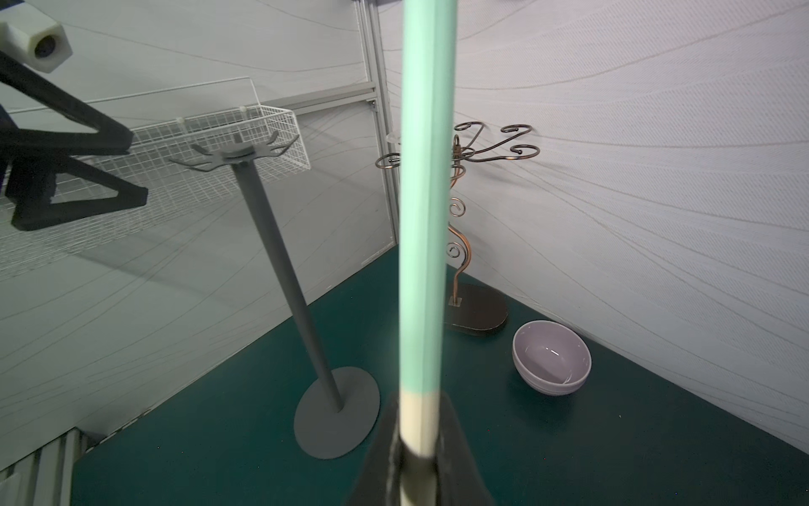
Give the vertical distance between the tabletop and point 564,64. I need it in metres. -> 0.434 metres.
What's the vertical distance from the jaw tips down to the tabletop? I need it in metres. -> 0.378 metres.
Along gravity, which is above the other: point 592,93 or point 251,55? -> Point 251,55.
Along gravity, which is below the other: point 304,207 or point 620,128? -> Point 304,207.
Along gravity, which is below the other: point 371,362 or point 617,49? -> Point 371,362.
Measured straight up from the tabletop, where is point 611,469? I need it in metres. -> 0.000 metres.
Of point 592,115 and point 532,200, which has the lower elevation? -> Point 532,200.
